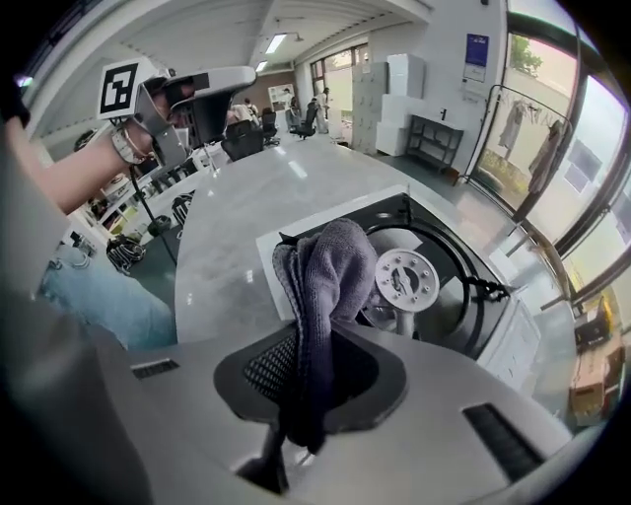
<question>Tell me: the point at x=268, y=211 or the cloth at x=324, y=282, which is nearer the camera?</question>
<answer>the cloth at x=324, y=282</answer>
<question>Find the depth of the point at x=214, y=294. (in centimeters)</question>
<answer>~22.3 cm</answer>
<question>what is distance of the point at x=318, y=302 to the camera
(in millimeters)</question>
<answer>~86 mm</answer>
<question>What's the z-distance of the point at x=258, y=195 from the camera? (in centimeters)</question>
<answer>~38.8 cm</answer>
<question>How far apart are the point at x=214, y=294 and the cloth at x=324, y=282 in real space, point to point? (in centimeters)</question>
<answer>~23.3 cm</answer>
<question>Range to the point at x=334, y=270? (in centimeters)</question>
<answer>~9.2 cm</answer>
